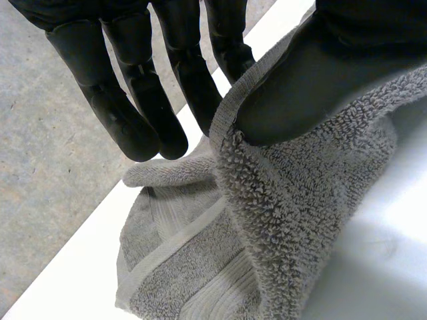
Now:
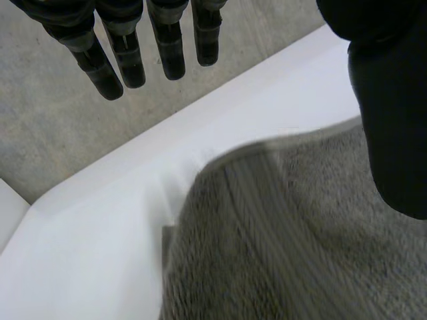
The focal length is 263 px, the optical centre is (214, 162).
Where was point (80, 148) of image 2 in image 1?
[21, 268]
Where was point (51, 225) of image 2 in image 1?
out of view
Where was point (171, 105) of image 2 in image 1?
[93, 199]
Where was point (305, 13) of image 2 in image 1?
[180, 87]
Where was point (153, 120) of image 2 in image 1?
[82, 217]
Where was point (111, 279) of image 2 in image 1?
out of view
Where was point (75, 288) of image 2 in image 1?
out of view
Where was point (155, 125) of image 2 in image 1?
[84, 221]
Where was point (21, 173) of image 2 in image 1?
out of view
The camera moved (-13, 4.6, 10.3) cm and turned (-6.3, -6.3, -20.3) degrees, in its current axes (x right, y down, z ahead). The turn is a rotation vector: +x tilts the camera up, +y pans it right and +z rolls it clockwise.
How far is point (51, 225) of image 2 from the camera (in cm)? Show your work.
In image 1: out of view, so can't triangulate
Estimated depth ≈ 37.3 cm
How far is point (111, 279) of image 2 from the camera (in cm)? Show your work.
In image 1: out of view, so can't triangulate
Estimated depth ≈ 22.9 cm
